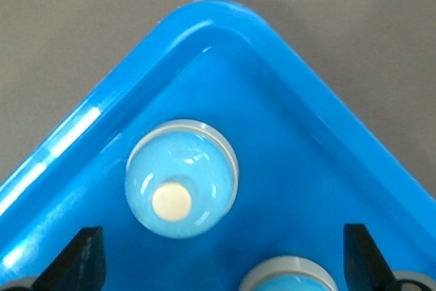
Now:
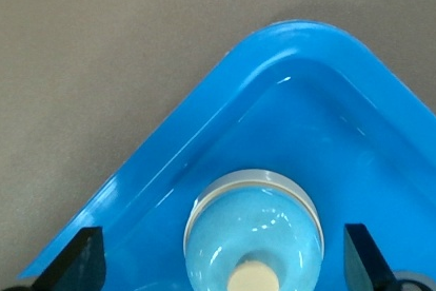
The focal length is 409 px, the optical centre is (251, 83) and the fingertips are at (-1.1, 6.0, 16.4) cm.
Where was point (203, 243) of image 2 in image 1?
[139, 170]
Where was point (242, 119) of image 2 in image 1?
[178, 79]
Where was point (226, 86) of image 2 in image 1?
[158, 49]
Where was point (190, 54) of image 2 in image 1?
[137, 25]
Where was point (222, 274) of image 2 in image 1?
[150, 192]
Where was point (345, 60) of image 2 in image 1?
[249, 32]
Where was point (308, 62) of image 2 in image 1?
[223, 34]
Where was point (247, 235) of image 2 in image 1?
[172, 164]
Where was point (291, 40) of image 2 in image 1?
[207, 13]
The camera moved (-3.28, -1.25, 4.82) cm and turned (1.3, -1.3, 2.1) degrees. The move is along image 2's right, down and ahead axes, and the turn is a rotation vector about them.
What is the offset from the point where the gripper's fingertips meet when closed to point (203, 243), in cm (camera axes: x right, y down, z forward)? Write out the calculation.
Match in image 1: (139, 170)
Lens distortion: small
With the camera's turn undone = (139, 170) rotated by (-1.3, 1.3, -2.1) degrees = (152, 183)
Shift in y = 183 - 243 = -60 px
Pixels from centre = 183 - 83 = 100 px
Depth = (focal length × move down - pixels from centre × move ahead) / shift = (409 × (-1.25) - 100 × 4.82) / (-60) = (-511.25 - 482) / (-60) = -993.25 / (-60) = 16.6 cm
Right of the camera = (x - centre x) × depth / focal length = (203 - 251) × 16.6 / 409 = -1.9 cm
Down from the camera = (y - centre y) × depth / focal length = (243 - 83) × 16.6 / 409 = 6.5 cm
Offset = (right, down, depth) - fingertips = (-1.9, 6.5, 16.6) - (-1.1, 6.0, 16.4) = (-0.8, 0.5, 0.2) cm
Would the fingertips close on that exact spot? yes
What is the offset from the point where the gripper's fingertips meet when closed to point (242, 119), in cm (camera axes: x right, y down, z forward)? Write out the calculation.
Match in image 1: (178, 79)
Lens distortion: small
With the camera's turn undone = (178, 79) rotated by (-1.3, 1.3, -2.1) degrees = (188, 91)
Shift in x = 188 - 242 = -54 px
Pixels from centre = 188 - 251 = -63 px
Depth = (focal length × move right - pixels from centre × move ahead) / shift = (409 × (-3.28) - (-63) × 4.82) / (-54) = (-1341.52 - (-303.66)) / (-54) = -1037.86 / (-54) = 19.2 cm
Right of the camera = (x - centre x) × depth / focal length = (242 - 251) × 19.2 / 409 = -0.4 cm
Down from the camera = (y - centre y) × depth / focal length = (119 - 83) × 19.2 / 409 = 1.7 cm
Offset = (right, down, depth) - fingertips = (-0.4, 1.7, 19.2) - (-1.1, 6.0, 16.4) = (0.7, -4.3, 2.8) cm
Would the fingertips close on that exact spot? no
